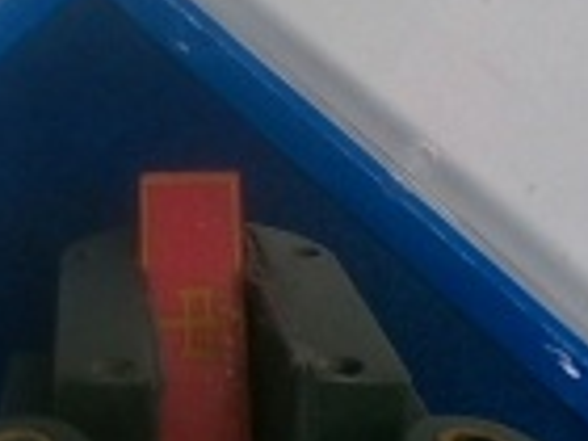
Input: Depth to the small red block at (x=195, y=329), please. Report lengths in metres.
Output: Its depth is about 0.093 m.
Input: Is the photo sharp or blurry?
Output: The photo is blurry and low in detail.
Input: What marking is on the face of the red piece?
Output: a gold border and crossed gold lines
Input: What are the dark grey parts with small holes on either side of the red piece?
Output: They look like the jaws of a gripper.
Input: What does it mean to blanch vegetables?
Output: boil them briefly, then cool in ice water
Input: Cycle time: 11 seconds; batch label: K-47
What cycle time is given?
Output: 11 seconds
